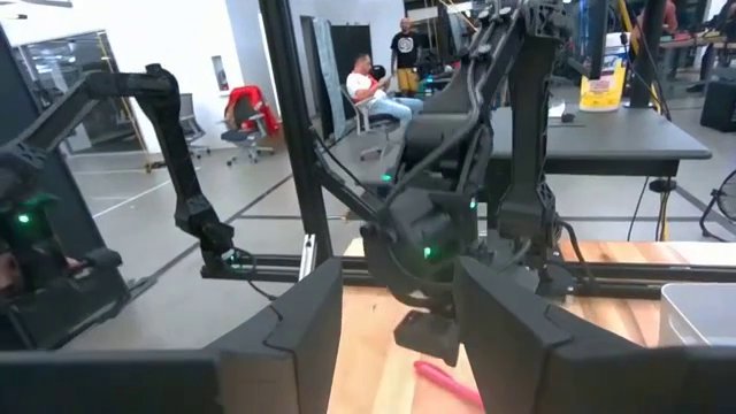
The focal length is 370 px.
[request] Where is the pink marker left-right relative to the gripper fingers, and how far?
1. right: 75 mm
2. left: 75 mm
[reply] 1.
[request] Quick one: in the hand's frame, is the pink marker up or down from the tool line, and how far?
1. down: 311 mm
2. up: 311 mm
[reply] 1.
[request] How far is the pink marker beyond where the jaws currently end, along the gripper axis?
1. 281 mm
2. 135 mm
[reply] 1.
